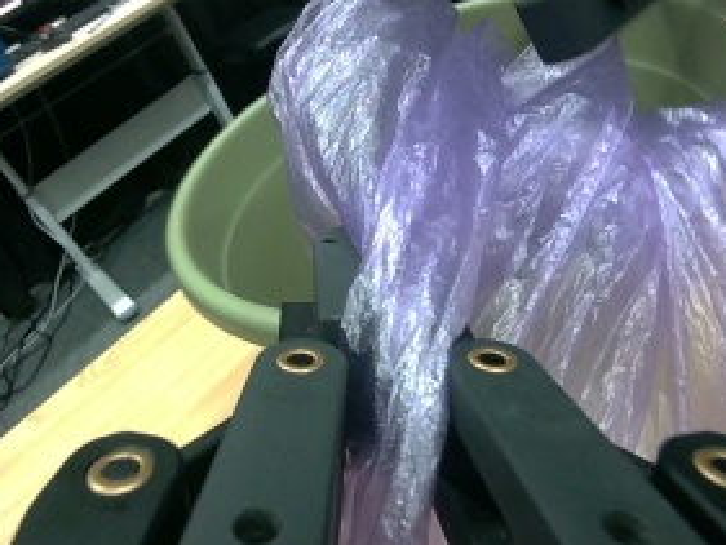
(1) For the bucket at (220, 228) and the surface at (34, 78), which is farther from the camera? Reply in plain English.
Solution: The surface at (34, 78).
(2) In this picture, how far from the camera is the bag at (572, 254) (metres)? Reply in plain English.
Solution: It's 0.12 m away.
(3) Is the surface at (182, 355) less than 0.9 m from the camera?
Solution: yes
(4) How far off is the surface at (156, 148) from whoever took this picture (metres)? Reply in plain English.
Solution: It's roughly 1.96 m from the lens.
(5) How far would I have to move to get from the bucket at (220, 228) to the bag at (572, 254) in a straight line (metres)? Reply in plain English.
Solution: It comes to 0.17 m.
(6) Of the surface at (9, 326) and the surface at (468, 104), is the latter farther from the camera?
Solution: no
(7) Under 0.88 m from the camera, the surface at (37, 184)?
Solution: no
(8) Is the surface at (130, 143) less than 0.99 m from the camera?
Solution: no
